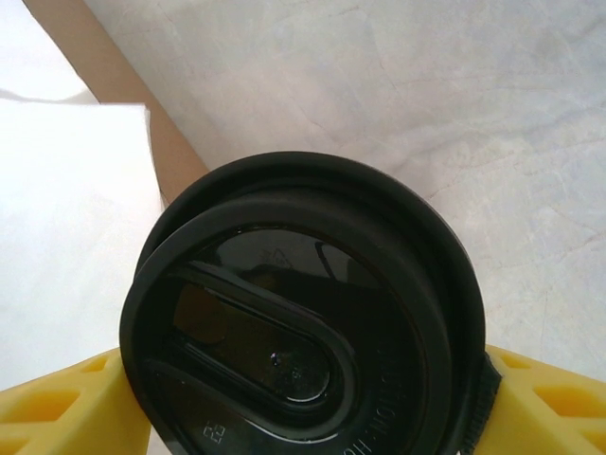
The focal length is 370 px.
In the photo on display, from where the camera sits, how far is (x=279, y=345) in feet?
0.26

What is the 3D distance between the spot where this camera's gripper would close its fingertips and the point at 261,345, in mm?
19

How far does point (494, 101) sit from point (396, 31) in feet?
0.19

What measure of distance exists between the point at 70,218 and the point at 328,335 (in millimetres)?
165

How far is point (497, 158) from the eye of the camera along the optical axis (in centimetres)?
17.2

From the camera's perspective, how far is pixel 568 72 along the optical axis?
161 millimetres

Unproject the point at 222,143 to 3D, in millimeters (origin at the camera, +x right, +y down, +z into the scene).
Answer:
(-42, -47, 206)

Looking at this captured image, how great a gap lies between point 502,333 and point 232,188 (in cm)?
15.9

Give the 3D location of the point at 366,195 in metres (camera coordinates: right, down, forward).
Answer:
(0.015, -0.007, 0.079)

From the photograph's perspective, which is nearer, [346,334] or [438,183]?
[346,334]

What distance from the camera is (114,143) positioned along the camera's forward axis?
0.16 m

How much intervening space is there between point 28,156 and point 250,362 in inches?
7.25

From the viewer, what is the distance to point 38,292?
0.19 metres

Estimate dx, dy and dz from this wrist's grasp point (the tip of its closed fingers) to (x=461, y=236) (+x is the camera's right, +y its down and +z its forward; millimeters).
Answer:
(78, -31, 87)

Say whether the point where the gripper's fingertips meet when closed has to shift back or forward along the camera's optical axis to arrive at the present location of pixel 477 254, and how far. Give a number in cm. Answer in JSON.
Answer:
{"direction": "forward", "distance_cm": 8.6}

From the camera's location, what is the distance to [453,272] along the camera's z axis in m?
0.08

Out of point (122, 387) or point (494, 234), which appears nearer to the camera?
point (122, 387)

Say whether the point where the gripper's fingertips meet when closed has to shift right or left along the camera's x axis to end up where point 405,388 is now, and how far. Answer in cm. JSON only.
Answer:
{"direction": "right", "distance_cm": 1.9}

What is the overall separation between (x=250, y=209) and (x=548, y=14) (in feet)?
0.57

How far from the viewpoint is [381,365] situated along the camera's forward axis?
72mm

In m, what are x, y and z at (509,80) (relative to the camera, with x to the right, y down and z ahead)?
(0.096, -0.067, 0.167)

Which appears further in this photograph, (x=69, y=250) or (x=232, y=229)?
(x=69, y=250)

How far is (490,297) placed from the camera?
0.588 feet

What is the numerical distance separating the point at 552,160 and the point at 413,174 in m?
0.06

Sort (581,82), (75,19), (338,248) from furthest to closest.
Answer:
(75,19) → (581,82) → (338,248)

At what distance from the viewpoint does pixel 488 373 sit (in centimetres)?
7.8

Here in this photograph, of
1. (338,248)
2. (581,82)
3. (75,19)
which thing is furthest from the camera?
(75,19)
